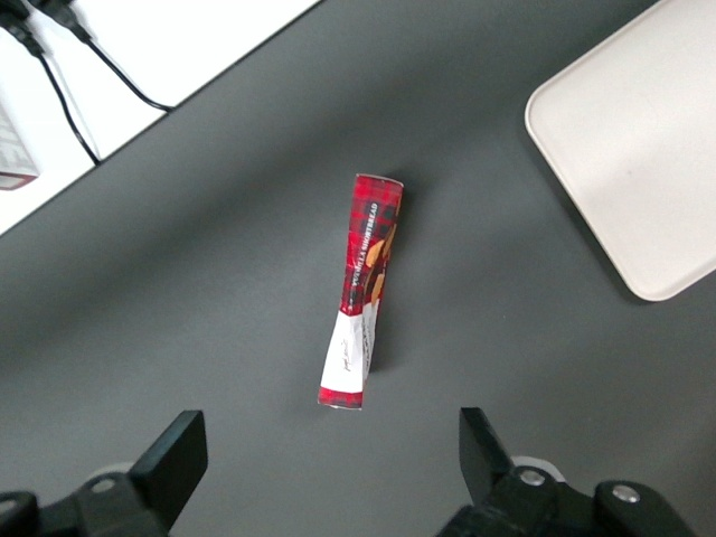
Depth estimate for the spot at x=651, y=382, please. [mm]
Roughly 486 millimetres.
Which is more close to camera, the spot at x=631, y=457 or the spot at x=490, y=510?
The spot at x=490, y=510.
What is the direct line distance between the spot at x=36, y=92 and the spot at x=651, y=382 in mm?
Roughly 754 millimetres.
Please tell me the depth of the spot at x=247, y=231 as seen from the camera. [mm]
Roughly 481 millimetres.
Give the depth of the spot at x=36, y=92 relative to the camera. [mm]
Roughly 472 millimetres.
I need to know if the spot at x=256, y=93 is closer than 800 millimetres to the camera.
Yes.
What's the spatial distance between the spot at x=247, y=231 and the spot at x=490, y=510 in mm?
Roughly 433 millimetres.
